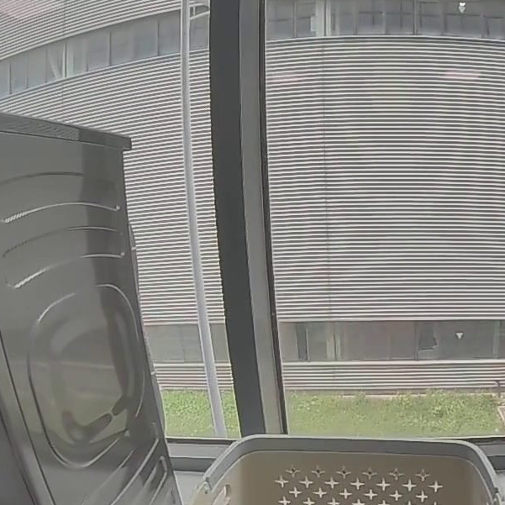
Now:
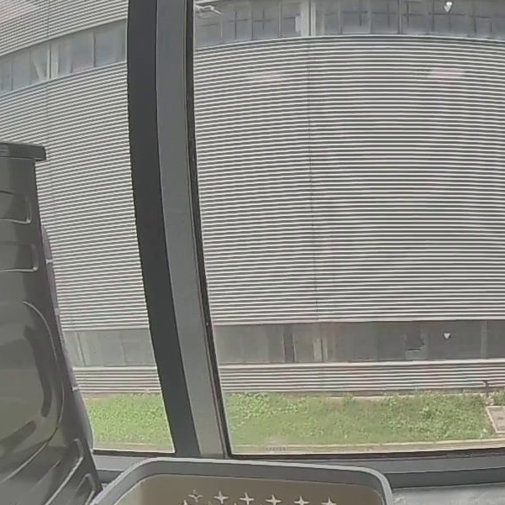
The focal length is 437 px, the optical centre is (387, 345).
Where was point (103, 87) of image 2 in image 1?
[173, 84]
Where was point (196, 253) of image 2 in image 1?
[264, 246]
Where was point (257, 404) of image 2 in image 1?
[316, 393]
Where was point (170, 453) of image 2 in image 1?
[226, 441]
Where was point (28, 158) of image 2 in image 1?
[115, 146]
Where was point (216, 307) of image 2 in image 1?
[281, 299]
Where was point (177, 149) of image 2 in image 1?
[252, 146]
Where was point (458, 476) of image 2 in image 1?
out of view
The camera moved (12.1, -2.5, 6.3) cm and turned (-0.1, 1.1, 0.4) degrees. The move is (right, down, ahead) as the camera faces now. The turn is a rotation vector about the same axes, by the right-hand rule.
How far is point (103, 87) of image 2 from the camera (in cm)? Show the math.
Match in image 1: (173, 84)
Lens distortion: too large to triangulate
Depth ~ 79.2 cm
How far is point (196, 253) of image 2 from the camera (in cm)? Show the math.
Match in image 1: (264, 246)
Lens distortion: too large to triangulate
Depth ~ 92.9 cm
